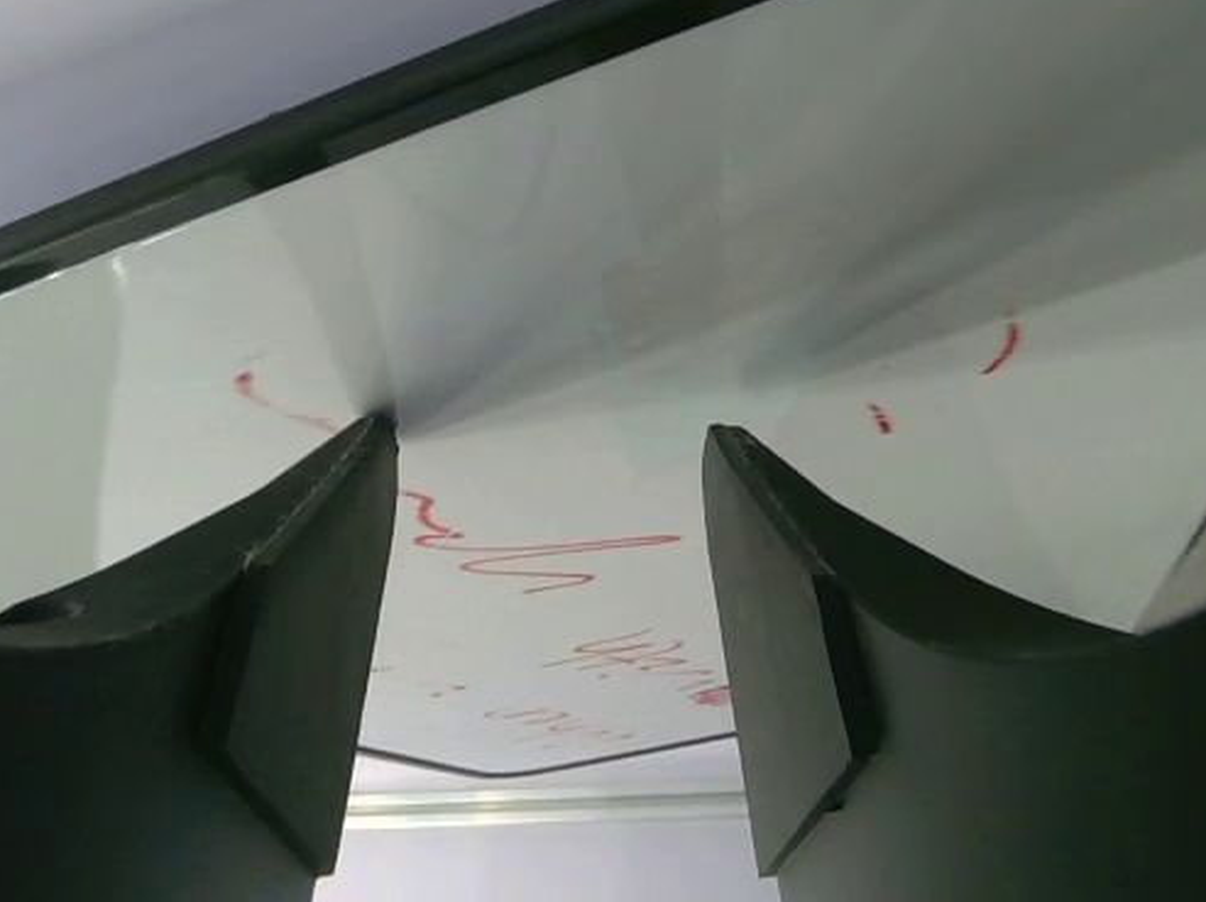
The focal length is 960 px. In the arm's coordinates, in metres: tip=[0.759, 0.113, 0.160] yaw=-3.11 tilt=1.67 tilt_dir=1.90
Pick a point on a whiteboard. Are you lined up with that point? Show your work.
Whiteboard: pixel (588, 223)
Going straight down, the gripper lands at: (548, 434)
Error right in the image ≈ -0.036 m, ignoring height (the point only appears right of the landing spot because of the viewpoint)
Error up in the image ≈ -0.016 m, ignoring height (the point only appears above the landing spot because of the viewpoint)
Image right, in the arm's axes = (cos(yaw), sin(yaw)) = (cos(-3.11), sin(-3.11)) = (-1.000, -0.032)
Image up, in the arm's axes = (-sin(yaw), cos(yaw)) = (0.032, -1.000)
Move = error right × image right + error up × image up = -0.036 × (-1.000, -0.032) + (-0.016) × (0.032, -1.000) = (0.035, 0.017) m
Target = tip + move = (0.759, 0.113) + (0.035, 0.017) = (0.794, 0.130) m
Length of the move = √(0.035² + 0.017²) = 0.039 m
Lined up (within 0.02 m)? 0.039 ≥ 0.02, so no
